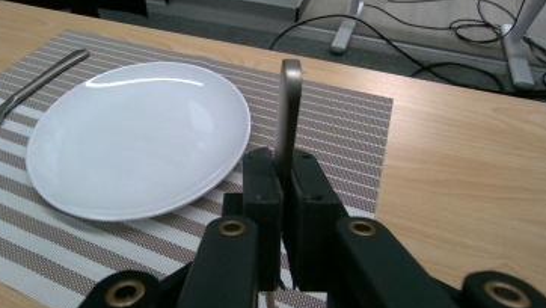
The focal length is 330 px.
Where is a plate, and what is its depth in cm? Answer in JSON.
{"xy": [141, 138], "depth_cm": 31.3}
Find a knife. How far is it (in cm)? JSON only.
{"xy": [5, 107], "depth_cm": 34.6}
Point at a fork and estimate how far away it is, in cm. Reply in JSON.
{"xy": [290, 107], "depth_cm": 8.2}
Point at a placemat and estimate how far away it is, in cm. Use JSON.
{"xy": [352, 118], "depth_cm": 32.9}
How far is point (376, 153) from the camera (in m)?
0.298
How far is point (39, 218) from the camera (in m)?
0.262
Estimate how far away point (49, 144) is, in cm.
29.9
